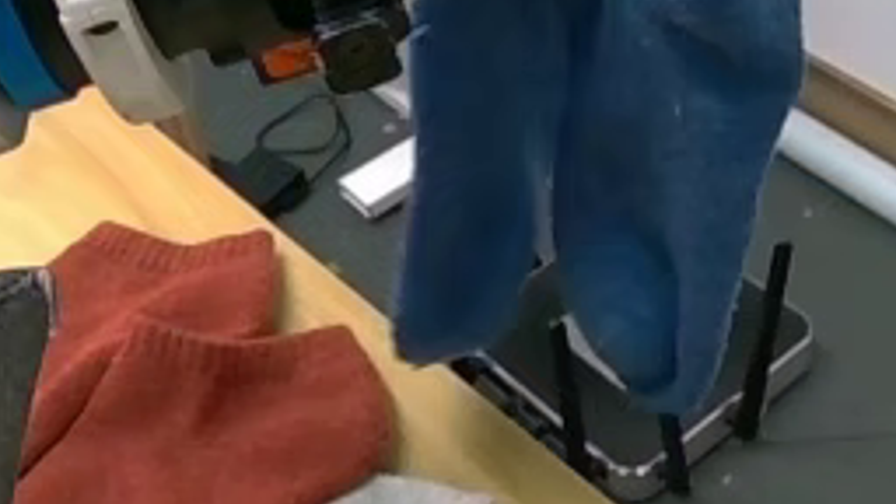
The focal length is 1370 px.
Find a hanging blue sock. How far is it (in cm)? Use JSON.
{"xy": [614, 131], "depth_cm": 31.9}
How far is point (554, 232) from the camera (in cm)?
36.6
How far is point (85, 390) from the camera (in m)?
0.428
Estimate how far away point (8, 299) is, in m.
0.097
